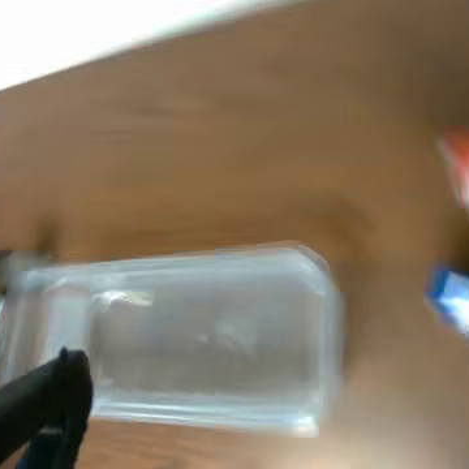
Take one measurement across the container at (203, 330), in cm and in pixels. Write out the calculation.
True size ≈ 17.5 cm
Edge pixels: (167, 423), (179, 255)
Size in pixels = sqrt((179 - 167)^2 + (423 - 255)^2) = 168 px
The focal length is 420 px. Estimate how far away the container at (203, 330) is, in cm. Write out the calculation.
Depth = focal length * true size / size in pixels = 420 * 17.5 / 168 = 43.8 cm
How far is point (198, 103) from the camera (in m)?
0.517
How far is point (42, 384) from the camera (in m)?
0.078
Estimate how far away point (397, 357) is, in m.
0.373
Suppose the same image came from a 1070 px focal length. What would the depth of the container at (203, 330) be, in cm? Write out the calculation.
Depth = focal length * true size / size in pixels = 1070 * 17.5 / 168 = 111.5 cm
